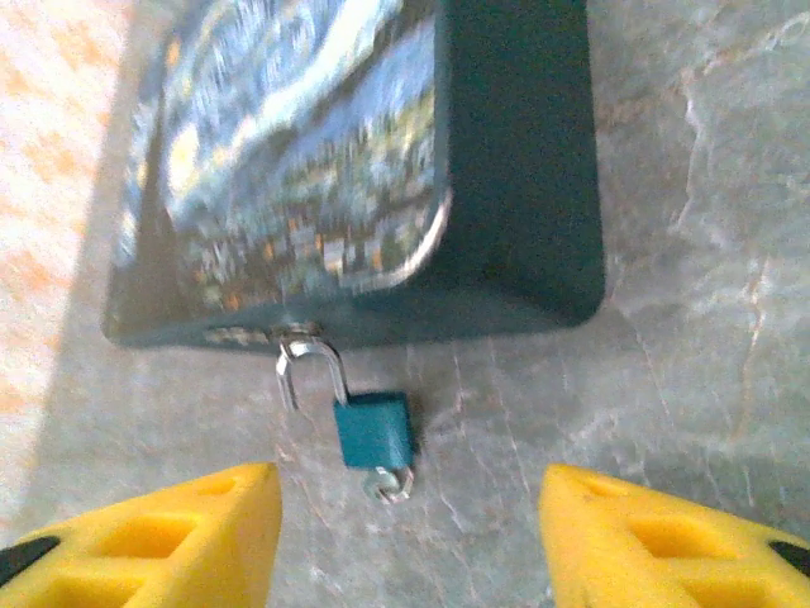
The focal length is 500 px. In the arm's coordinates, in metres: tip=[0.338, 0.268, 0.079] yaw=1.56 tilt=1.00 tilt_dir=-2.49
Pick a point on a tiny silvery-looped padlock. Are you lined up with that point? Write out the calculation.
Tiny silvery-looped padlock: pixel (372, 421)
Where the gripper would land if lowered straight down: (565, 470)
Gap right in the image ~ -0.055 m
Gap up in the image ~ 0.014 m
Image right, in the arm's axes = (cos(yaw), sin(yaw)) = (cos(1.56), sin(1.56)) = (0.011, 1.000)
Image up, in the arm's axes = (-sin(yaw), cos(yaw)) = (-1.000, 0.011)
Move = gap right * image right + gap up * image up = -0.055 * (0.011, 1.000) + 0.014 * (-1.000, 0.011) = (-0.015, -0.055) m
Target = tip + move = (0.338, 0.268) + (-0.015, -0.055) = (0.323, 0.213) m
Length of the move = sqrt((-0.015)**2 + (-0.055)**2) = 0.057 m
Lined up (within 0.02 m)? 0.057 >= 0.02, so no
